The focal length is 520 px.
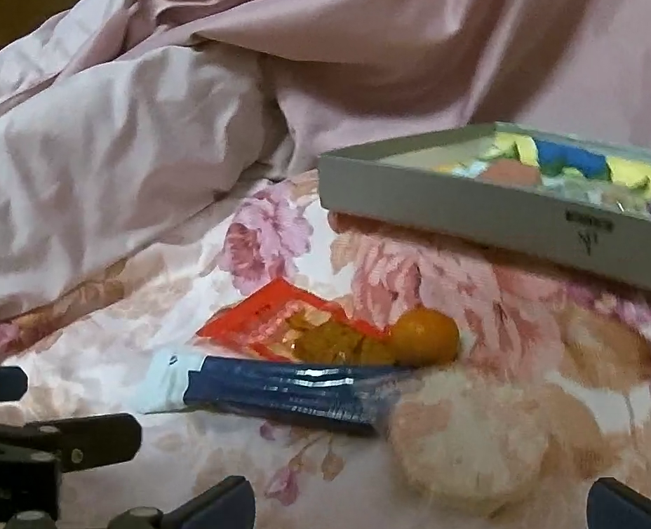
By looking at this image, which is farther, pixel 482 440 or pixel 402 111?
pixel 402 111

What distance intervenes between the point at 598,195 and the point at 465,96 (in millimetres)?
308

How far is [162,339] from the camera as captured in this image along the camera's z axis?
0.359m

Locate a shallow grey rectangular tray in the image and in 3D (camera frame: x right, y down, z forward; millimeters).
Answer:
(598, 241), at (127, -14, 222)

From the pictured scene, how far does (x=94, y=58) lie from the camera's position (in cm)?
52.4

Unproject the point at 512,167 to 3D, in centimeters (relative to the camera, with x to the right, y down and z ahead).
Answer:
(11.7, -6.6, 31.7)

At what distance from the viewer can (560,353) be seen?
10.02 inches

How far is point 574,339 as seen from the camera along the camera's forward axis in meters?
0.250

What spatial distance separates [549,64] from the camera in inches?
20.84

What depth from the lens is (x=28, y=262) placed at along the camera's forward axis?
36.3 cm

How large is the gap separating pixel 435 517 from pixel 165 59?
435 mm

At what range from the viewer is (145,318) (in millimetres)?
395

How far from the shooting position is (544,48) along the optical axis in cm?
52.2

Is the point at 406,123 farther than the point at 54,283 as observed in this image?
Yes

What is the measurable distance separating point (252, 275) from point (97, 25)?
578 mm

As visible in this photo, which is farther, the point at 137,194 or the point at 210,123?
the point at 210,123

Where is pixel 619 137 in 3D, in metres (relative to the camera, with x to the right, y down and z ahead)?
(0.312, -0.153, 0.494)

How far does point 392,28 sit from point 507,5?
0.400 feet
